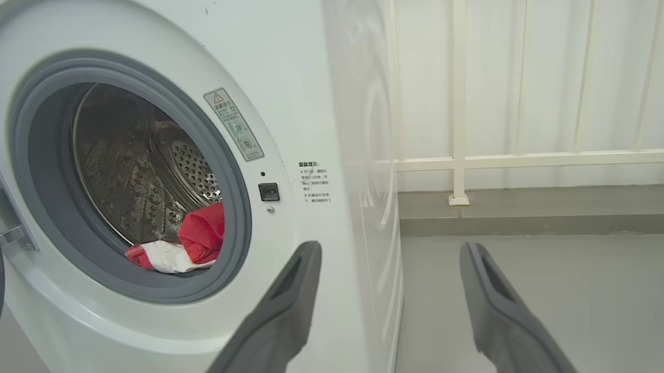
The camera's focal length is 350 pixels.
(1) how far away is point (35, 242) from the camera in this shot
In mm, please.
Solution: About 560mm
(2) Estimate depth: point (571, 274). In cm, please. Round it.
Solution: About 89cm
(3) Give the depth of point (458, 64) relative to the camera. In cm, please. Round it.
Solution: About 115cm
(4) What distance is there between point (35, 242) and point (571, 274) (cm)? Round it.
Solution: About 117cm
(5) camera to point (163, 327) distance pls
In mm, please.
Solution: About 559mm
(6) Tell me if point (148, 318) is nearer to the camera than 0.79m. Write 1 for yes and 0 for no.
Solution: 1
